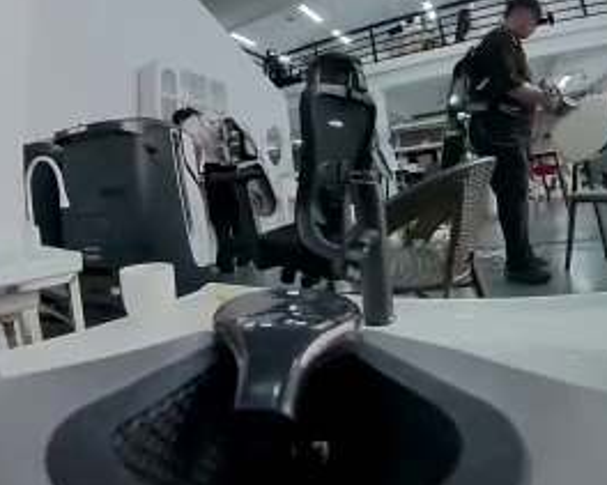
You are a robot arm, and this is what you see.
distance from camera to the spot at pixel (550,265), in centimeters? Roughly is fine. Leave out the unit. 188
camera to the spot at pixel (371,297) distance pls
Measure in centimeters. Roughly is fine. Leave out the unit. 44
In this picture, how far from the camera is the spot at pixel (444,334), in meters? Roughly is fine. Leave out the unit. 0.36
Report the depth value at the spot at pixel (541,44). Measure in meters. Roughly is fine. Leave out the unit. 4.01
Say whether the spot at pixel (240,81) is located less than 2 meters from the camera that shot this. No
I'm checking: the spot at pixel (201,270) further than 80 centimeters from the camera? Yes
